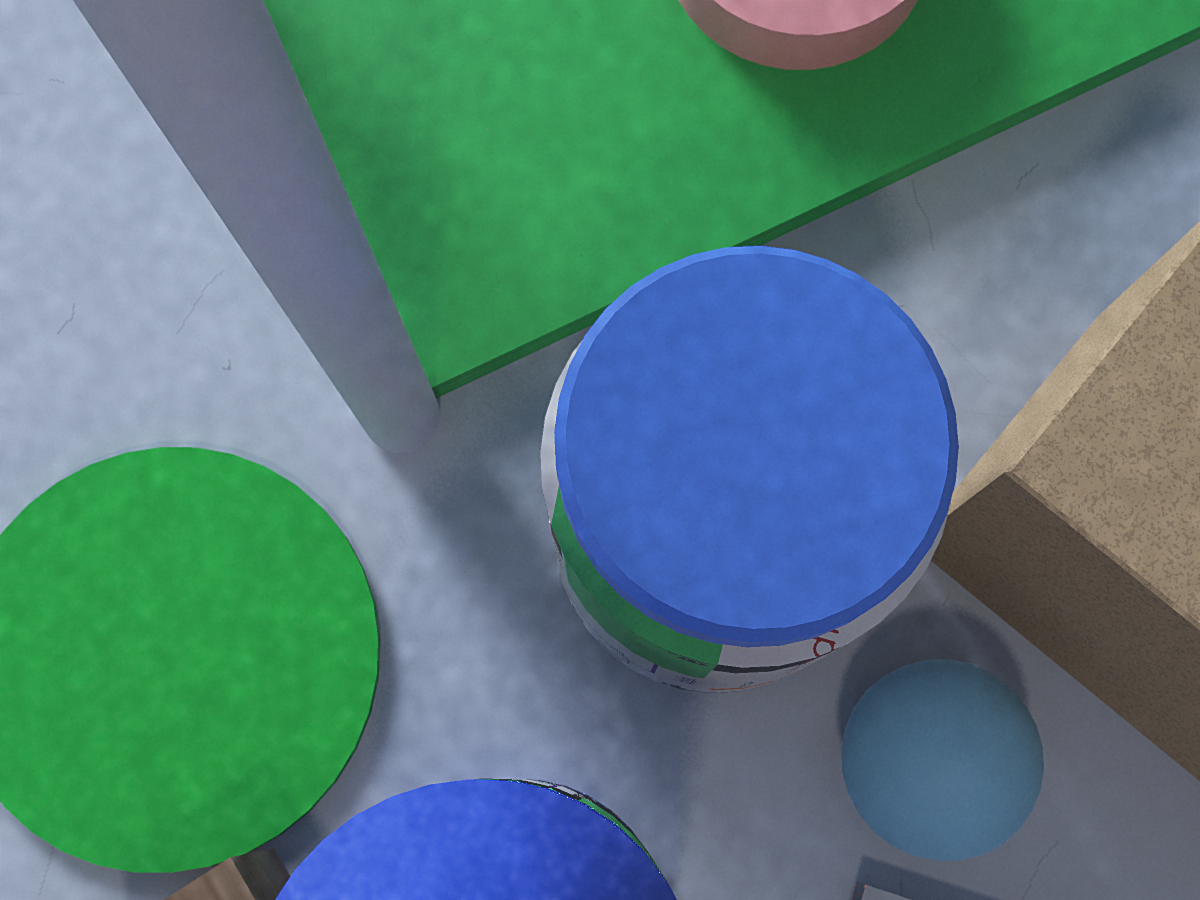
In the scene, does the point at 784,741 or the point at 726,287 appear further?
the point at 784,741

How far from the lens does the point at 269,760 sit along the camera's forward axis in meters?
0.37

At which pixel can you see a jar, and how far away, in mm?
[746, 467], 275 mm

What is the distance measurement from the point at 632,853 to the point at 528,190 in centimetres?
19.9

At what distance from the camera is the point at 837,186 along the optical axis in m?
0.39

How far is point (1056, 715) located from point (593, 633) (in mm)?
109

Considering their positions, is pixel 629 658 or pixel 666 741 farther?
pixel 666 741

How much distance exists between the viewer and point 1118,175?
40.4 cm

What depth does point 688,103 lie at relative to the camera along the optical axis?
0.40m

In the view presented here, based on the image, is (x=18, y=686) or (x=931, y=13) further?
(x=931, y=13)

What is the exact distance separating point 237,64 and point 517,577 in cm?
21.4

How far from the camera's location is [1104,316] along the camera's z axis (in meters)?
0.37

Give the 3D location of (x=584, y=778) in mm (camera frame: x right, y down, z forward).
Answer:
(-4, 75, 376)

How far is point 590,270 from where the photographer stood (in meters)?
0.39

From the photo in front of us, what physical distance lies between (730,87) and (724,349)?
138mm

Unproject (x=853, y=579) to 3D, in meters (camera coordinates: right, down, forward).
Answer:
(0.042, 0.021, 0.271)

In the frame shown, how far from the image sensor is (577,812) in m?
0.23

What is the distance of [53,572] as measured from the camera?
15.00 inches
